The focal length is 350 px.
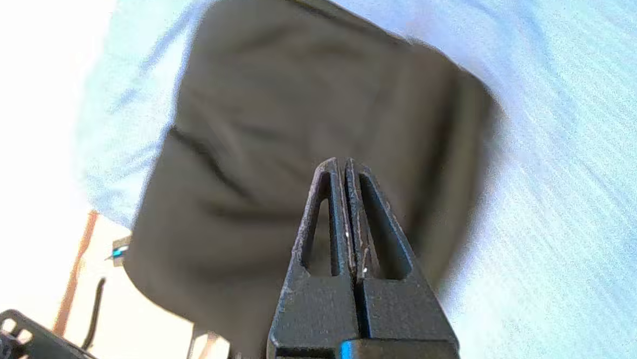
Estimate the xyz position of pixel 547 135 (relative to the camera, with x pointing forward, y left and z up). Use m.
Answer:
(0.294, -0.194, 0.037)

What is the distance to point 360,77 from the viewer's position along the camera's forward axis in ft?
1.066

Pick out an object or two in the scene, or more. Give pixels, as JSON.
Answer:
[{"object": "hoodie", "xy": [300, 119]}]

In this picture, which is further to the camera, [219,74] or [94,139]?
[94,139]

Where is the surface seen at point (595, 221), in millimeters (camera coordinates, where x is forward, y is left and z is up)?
(273, -217, -33)

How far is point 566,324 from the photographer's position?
0.273 m

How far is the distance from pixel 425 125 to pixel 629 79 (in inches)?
6.30

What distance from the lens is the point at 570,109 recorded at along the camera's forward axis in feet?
0.952

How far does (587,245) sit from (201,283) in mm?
329

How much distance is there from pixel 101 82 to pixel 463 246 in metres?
0.569

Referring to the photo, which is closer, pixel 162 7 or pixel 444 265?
pixel 444 265

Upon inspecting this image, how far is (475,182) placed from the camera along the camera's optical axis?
1.016 ft

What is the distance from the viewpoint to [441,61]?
305 millimetres

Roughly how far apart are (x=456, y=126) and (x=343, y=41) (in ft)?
0.449

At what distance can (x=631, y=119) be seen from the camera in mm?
274

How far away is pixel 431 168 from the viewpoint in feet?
1.004

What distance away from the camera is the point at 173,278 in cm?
33.2
